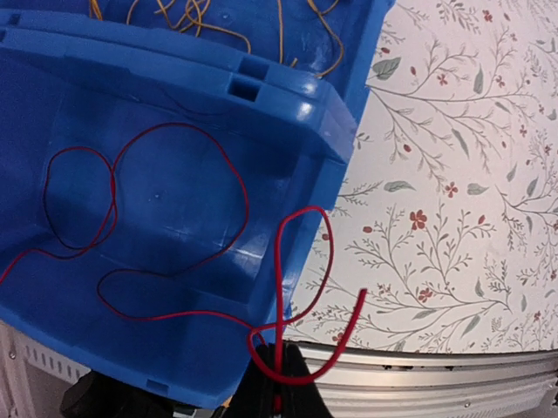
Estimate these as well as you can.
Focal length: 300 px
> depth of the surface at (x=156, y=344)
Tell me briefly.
Roughly 150 mm.
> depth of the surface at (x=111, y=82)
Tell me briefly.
Roughly 139 mm.
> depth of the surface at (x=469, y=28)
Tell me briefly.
Roughly 226 mm.
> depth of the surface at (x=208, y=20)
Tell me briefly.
Roughly 200 mm.
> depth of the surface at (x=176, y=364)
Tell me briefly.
Roughly 141 mm.
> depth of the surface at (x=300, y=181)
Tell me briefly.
Roughly 200 mm.
